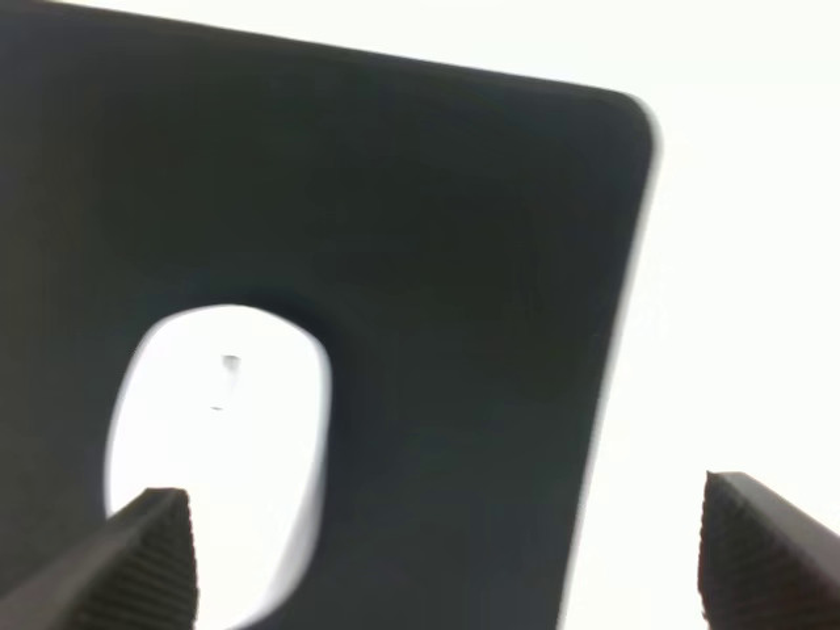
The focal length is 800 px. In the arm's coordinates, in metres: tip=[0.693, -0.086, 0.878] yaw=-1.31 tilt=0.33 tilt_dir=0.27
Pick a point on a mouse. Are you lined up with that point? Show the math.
Mouse: pixel (217, 448)
Where the gripper would land: (416, 372)
Error right in the picture ≈ -0.065 m
Error up in the picture ≈ -0.024 m
Picture right, in the arm's axes = (cos(yaw), sin(yaw)) = (cos(-1.31), sin(-1.31)) = (0.258, -0.966)
Picture up, in the arm's axes = (-sin(yaw), cos(yaw)) = (0.966, 0.258)
Move = error right × picture right + error up × picture up = -0.065 × (0.258, -0.966) + (-0.024) × (0.966, 0.258) = (-0.040, 0.057) m
New position = tip + move = (0.693, -0.086) + (-0.040, 0.057) = (0.653, -0.029) m
Distance to move = √((-0.040)² + 0.057²) = 0.070 m
Lined up (within 0.02 m)? 0.070 ≥ 0.02, so no
